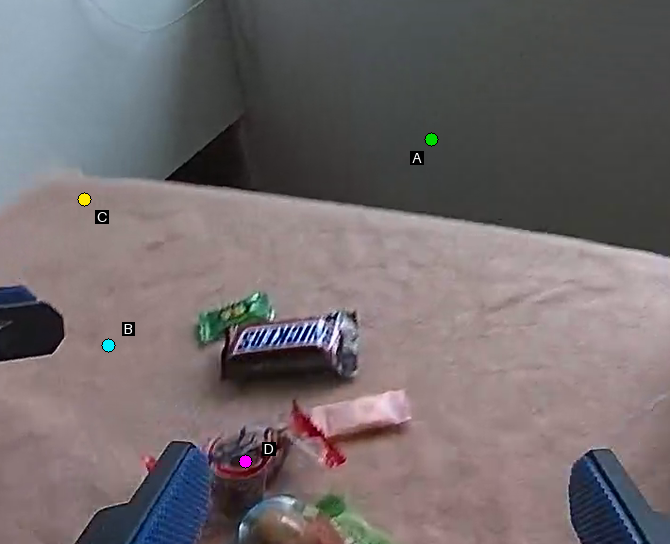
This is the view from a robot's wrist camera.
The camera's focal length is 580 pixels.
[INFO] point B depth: 35.8 cm
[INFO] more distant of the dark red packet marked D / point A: Point A
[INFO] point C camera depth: 53.0 cm
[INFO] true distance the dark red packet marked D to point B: 16.2 cm
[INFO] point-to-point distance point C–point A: 51.7 cm
